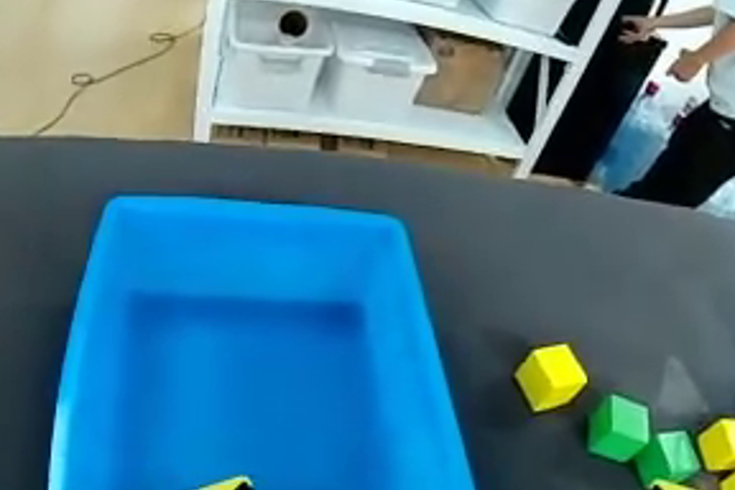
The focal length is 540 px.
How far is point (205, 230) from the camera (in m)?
0.271
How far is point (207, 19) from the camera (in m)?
1.176
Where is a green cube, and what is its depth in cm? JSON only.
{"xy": [618, 427], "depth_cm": 32.0}
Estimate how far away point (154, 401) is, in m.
0.249
